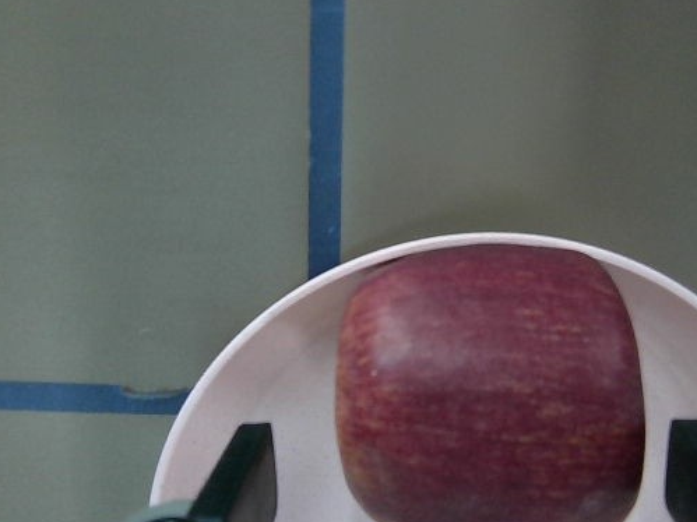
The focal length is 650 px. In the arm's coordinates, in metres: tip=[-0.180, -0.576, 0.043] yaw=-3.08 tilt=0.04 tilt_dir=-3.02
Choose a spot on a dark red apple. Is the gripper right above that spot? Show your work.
Dark red apple: at (489, 397)
Spot straight below the gripper: (469, 441)
Gap right in the picture ≈ 0.001 m
Gap up in the picture ≈ 0.023 m
Picture right, in the arm's axes = (cos(yaw), sin(yaw)) = (cos(-3.08), sin(-3.08)) = (-0.998, -0.062)
Picture up, in the arm's axes = (-sin(yaw), cos(yaw)) = (0.062, -0.998)
Move = gap right × picture right + gap up × picture up = 0.001 × (-0.998, -0.062) + 0.023 × (0.062, -0.998) = (0.000, -0.023) m
Target = tip + move = (-0.180, -0.576) + (0.000, -0.023) = (-0.180, -0.599) m
Length of the move = √(0.000² + (-0.023)²) = 0.023 m
Lined up (within 0.02 m)? 0.023 ≥ 0.02, so no
